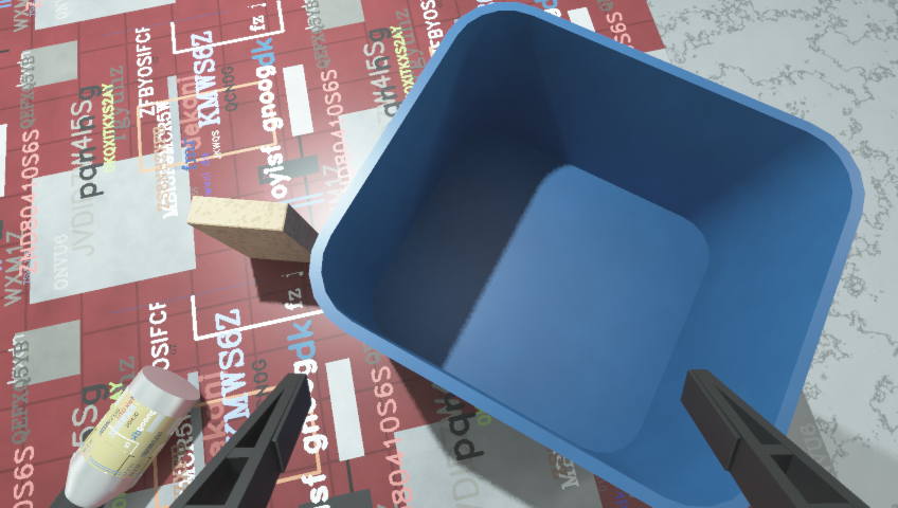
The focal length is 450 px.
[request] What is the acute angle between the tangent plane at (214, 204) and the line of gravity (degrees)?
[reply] ~90 deg.
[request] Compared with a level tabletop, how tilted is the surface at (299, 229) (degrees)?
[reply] ~90 deg.
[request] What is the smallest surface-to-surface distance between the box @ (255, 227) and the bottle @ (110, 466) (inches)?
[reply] ~4.3 in.
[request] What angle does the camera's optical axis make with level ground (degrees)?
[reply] ~75 deg.
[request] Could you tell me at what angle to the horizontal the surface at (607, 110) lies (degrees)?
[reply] ~90 deg.
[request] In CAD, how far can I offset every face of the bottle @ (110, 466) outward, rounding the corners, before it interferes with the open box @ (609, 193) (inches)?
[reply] ~5.5 in.
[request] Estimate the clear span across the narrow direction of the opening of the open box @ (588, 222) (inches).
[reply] ~8.3 in.
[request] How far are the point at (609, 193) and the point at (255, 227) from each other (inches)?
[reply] ~11.4 in.
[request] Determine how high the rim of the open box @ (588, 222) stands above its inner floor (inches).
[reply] ~5.7 in.
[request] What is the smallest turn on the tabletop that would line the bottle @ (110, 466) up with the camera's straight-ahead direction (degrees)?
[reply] ~38 deg.
